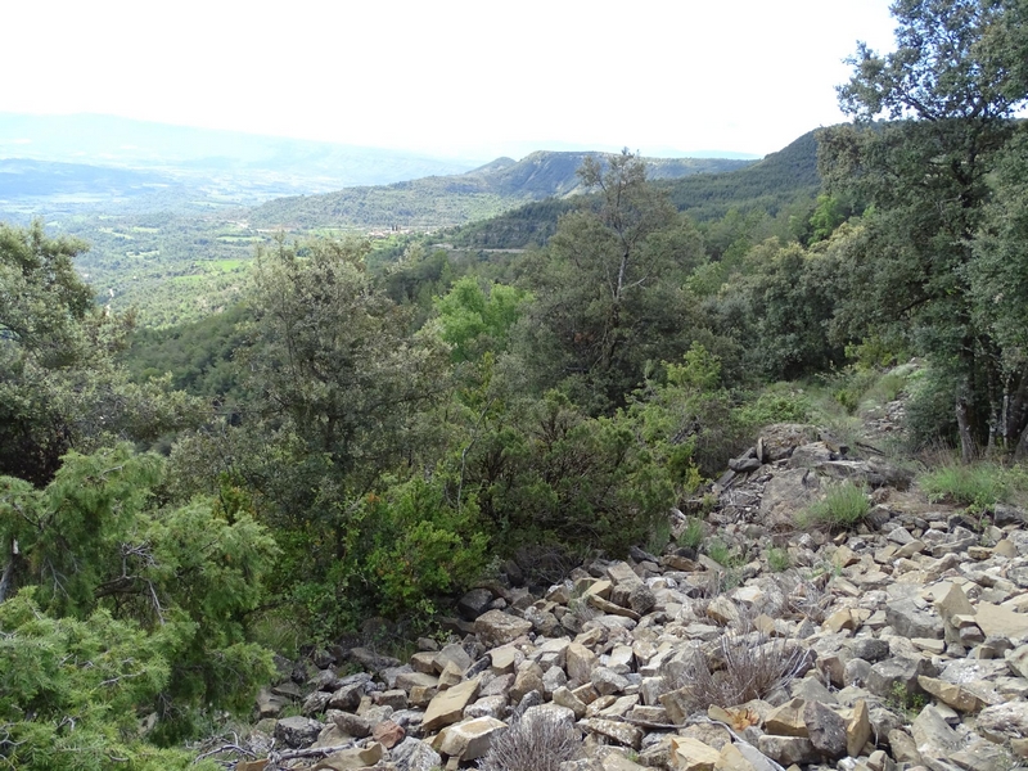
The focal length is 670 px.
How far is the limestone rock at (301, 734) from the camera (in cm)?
486.3
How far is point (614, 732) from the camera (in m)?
3.934
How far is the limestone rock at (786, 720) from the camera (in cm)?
358.4
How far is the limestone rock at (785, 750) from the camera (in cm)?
343.8
